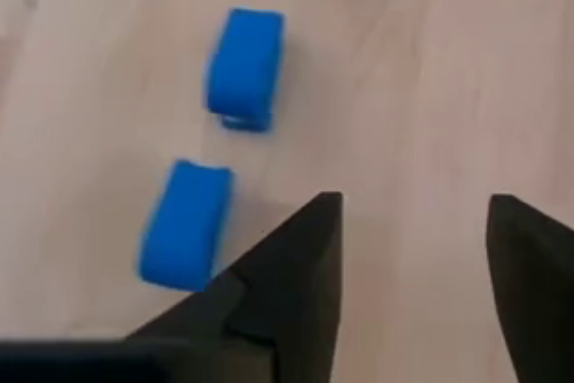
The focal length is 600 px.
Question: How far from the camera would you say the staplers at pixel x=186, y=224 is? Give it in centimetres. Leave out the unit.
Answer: 17.5

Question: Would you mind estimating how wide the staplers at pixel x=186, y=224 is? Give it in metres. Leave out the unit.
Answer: 0.021

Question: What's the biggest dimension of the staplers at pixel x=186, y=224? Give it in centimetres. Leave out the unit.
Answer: 3.6

